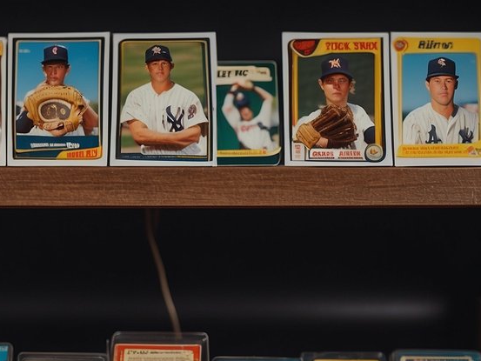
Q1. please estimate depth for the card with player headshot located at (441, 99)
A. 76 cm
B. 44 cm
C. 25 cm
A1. A.

